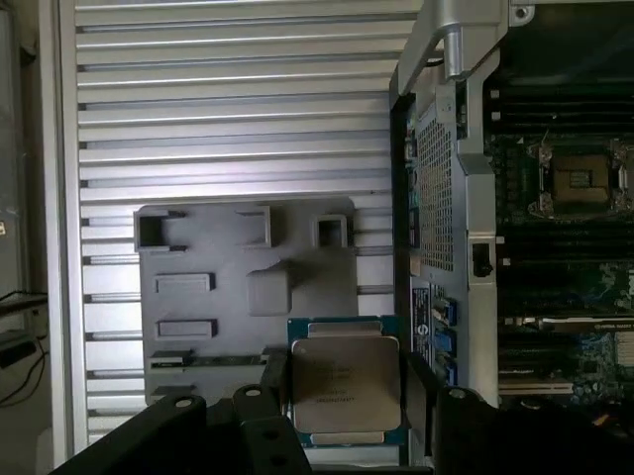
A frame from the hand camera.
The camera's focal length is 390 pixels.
A straight line from the spot at (627, 362) to the held chip at (347, 384) would be 37.1 centimetres long.
The z-distance from the camera to the held chip at (347, 384) is 13.7 centimetres.
The distance between the lens and the spot at (289, 128) is 39.3 centimetres.
In terms of distance to the camera, between the spot at (415, 295) and the spot at (29, 157) the larger belongs to the spot at (29, 157).
Comparing the spot at (627, 362) with the spot at (405, 79), the object at greater depth is the spot at (627, 362).
